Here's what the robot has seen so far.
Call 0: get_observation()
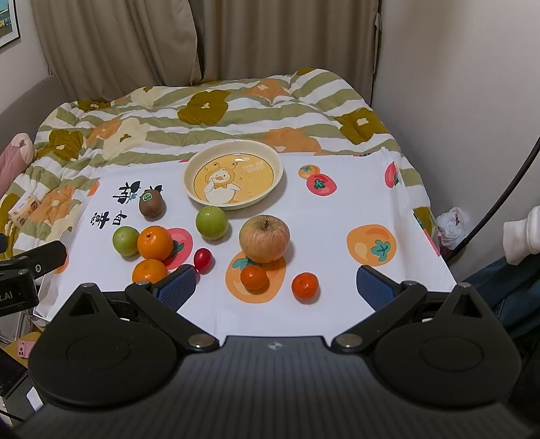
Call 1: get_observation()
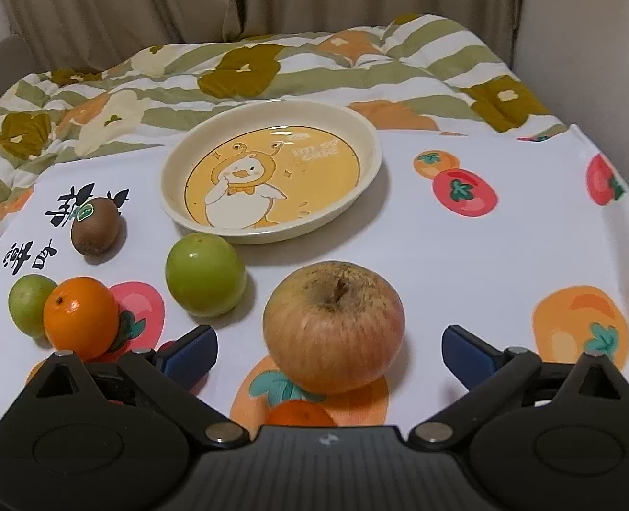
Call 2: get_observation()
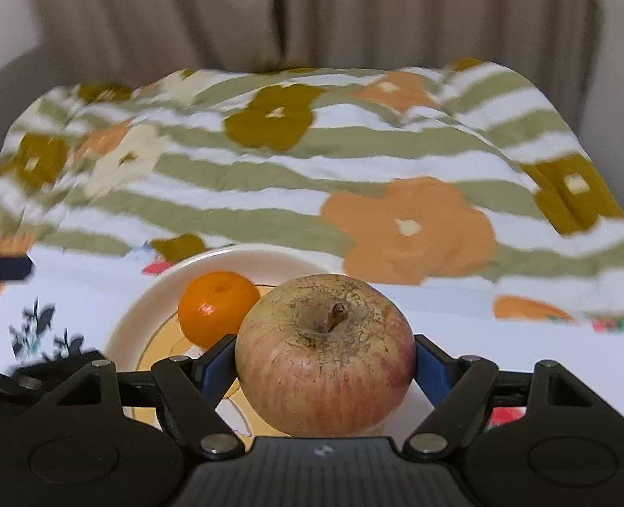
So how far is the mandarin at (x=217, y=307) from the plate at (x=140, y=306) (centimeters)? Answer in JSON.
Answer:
{"estimate_cm": 7.7}
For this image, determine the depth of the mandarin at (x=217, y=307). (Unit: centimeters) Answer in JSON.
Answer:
{"estimate_cm": 21.9}
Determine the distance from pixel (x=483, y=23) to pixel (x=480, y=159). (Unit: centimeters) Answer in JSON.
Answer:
{"estimate_cm": 66.6}
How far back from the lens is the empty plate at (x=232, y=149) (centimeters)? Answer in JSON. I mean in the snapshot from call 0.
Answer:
{"estimate_cm": 55.2}
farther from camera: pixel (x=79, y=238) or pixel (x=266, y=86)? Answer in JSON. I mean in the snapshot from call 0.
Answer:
{"estimate": "pixel (x=266, y=86)"}
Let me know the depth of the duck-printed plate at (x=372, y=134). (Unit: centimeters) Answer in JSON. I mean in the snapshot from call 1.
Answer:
{"estimate_cm": 29.9}
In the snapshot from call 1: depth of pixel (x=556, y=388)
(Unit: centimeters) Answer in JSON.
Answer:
{"estimate_cm": 7.5}
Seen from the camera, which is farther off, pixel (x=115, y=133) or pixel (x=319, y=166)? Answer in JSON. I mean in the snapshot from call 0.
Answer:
{"estimate": "pixel (x=115, y=133)"}
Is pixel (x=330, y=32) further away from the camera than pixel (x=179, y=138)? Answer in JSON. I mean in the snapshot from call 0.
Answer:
{"estimate": true}
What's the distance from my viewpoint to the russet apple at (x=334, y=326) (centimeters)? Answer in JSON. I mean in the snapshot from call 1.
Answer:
{"estimate_cm": 15.9}
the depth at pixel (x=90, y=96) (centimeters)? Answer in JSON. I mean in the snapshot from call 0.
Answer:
{"estimate_cm": 129.1}
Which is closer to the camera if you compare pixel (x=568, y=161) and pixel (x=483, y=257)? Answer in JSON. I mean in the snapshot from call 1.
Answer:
{"estimate": "pixel (x=483, y=257)"}
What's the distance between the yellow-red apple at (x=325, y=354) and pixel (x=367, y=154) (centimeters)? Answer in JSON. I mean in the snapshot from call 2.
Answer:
{"estimate_cm": 60.7}
